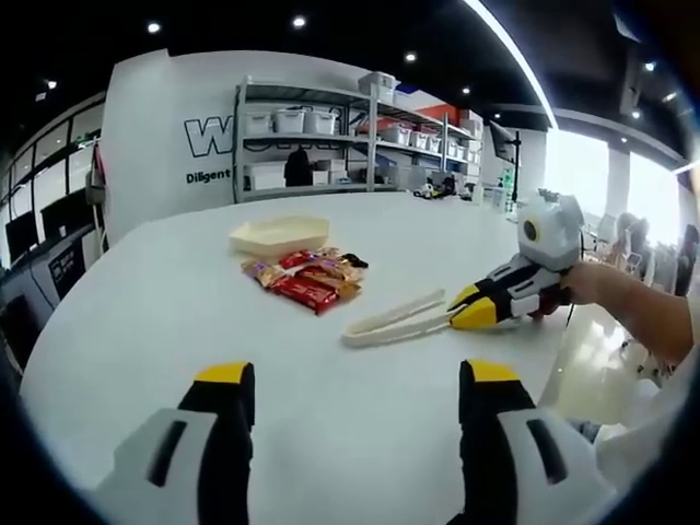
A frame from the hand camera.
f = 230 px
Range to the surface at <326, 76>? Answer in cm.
230.7 centimetres

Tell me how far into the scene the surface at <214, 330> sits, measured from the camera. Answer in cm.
20.1 centimetres

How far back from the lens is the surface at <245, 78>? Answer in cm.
141.8 centimetres

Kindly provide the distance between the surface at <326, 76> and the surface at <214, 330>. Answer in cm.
331.5 centimetres

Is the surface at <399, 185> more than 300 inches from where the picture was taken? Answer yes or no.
no

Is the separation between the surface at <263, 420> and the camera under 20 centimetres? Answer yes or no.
yes

